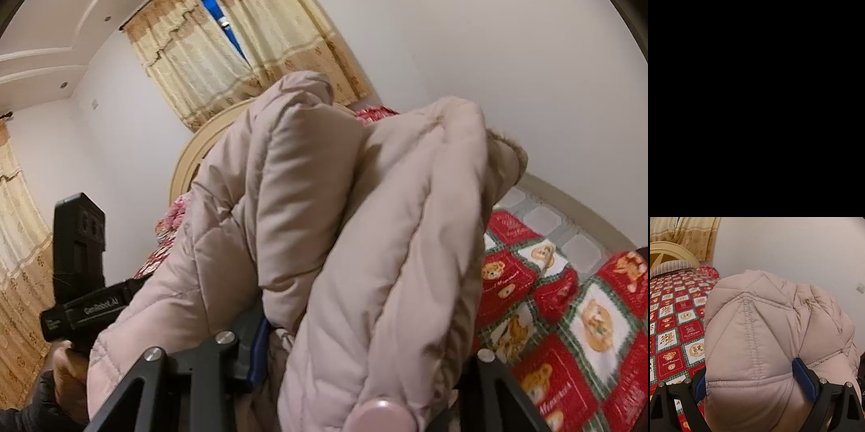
Tell me the distance from the viewpoint to the surface at (720, 248). Answer in millimeters. Answer in JSON. -> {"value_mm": 1376}
Checking: how far is the surface at (678, 329) from my camera right now (millimeters)? Answer in JSON. -> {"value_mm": 291}
In this image, which is closer: the adjoining wall at (787, 247) or the surface at (729, 355)? Answer in JSON. -> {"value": "surface at (729, 355)"}
How far into the scene is the surface at (729, 336), counting from the camera (millimeters)? Answer in JSON. -> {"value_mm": 84}
